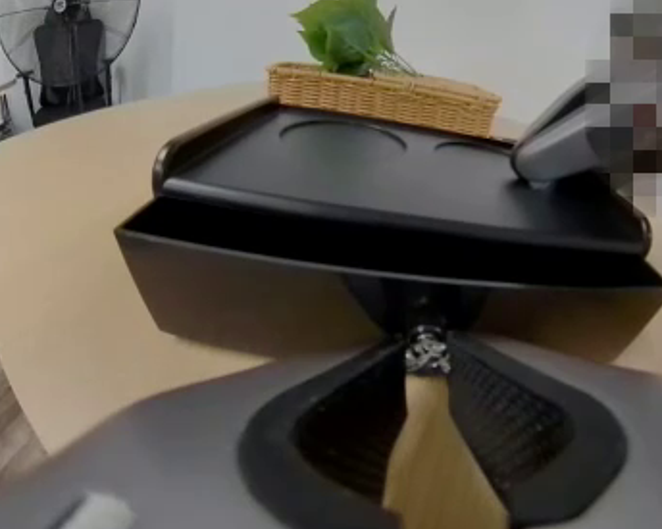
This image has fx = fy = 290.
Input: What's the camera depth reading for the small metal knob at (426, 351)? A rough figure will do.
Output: About 11 cm
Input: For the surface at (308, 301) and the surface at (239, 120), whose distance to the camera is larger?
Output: The surface at (239, 120)
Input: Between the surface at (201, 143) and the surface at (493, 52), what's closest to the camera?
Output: The surface at (201, 143)
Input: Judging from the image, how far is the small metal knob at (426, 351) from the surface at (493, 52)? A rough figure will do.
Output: About 92 cm
